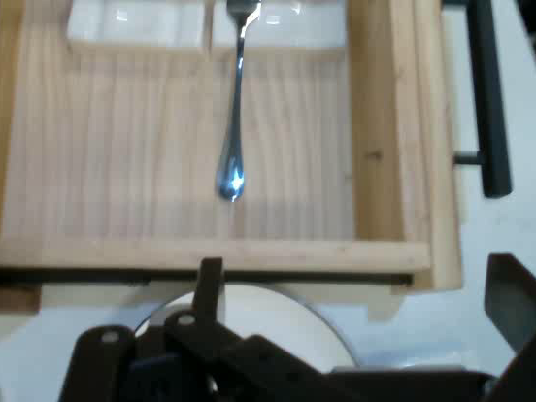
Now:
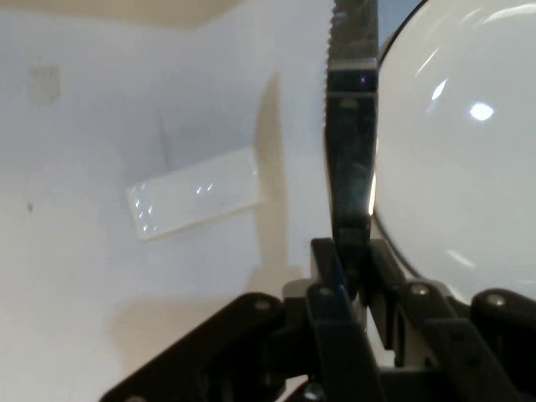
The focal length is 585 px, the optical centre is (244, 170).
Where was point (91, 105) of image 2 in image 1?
out of view
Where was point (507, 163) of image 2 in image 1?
out of view
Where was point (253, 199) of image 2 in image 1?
out of view
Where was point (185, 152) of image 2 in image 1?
out of view
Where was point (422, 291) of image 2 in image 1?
on the gripper
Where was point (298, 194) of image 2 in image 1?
out of view
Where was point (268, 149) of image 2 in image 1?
out of view
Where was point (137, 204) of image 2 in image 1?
out of view
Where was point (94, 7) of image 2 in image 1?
out of view
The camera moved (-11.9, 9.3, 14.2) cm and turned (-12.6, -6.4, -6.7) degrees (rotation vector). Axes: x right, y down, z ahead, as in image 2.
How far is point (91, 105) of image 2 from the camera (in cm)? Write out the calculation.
Match in image 1: out of view, so can't triangulate
Depth by eye ≈ 33.2 cm
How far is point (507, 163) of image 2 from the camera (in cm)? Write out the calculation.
Match in image 1: out of view, so can't triangulate
Depth by eye ≈ 30.4 cm
